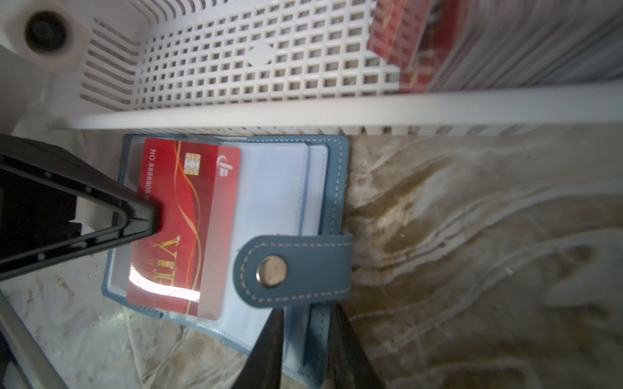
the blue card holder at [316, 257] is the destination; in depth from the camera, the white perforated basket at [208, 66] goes closer
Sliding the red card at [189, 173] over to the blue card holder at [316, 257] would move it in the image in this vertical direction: down.
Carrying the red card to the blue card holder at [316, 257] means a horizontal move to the right in the frame.
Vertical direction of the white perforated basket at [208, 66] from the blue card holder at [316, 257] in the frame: up
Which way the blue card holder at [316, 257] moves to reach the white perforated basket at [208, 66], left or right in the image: left.
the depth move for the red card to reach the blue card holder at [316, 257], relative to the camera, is closer
